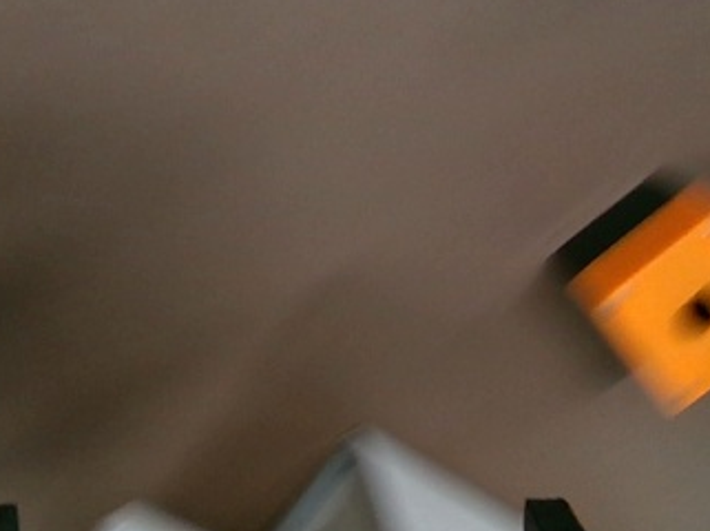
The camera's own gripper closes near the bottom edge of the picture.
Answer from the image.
- Say whether the orange box at (688, 295) is less than 200 mm from the pincer tips. Return a boolean.
- false
